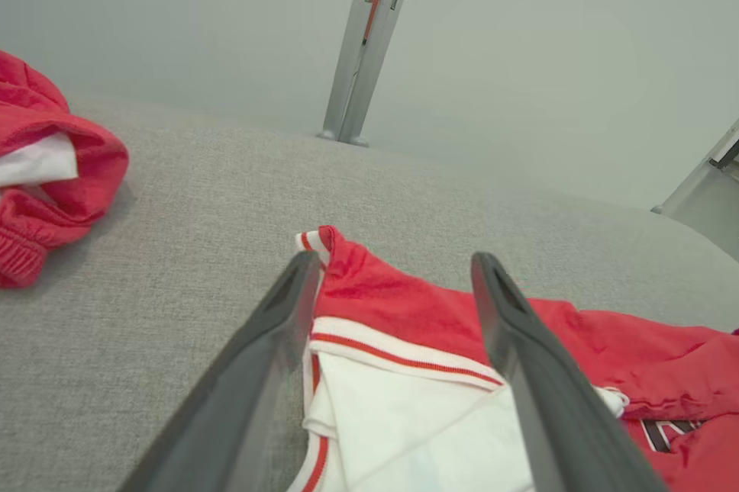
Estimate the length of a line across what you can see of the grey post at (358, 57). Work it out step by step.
Actual span ≈ 7.5 cm
Edges: (339, 53), (382, 63)
Span in pixels = √((382 - 339)² + (63 - 53)²) = 44 px
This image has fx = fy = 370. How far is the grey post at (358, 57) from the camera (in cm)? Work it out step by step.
Depth = focal length · actual span / span in pixels = 370 · 7.5 / 44 = 63.1 cm
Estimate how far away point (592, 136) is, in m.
0.855
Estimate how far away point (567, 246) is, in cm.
36.5
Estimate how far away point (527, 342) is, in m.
0.078
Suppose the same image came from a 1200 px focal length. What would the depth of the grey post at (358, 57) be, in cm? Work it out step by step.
Depth = focal length · actual span / span in pixels = 1200 · 7.5 / 44 = 204.5 cm
